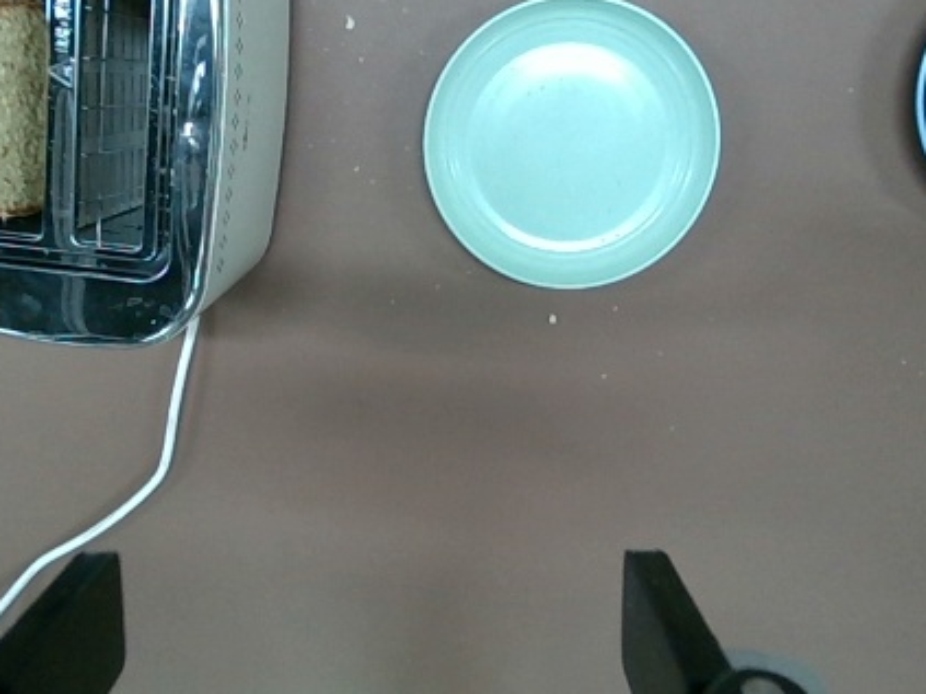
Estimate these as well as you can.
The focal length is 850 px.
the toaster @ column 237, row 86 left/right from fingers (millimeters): 93 left
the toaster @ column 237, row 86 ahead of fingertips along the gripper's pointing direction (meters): 0.298
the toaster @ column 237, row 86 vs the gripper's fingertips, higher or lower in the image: higher
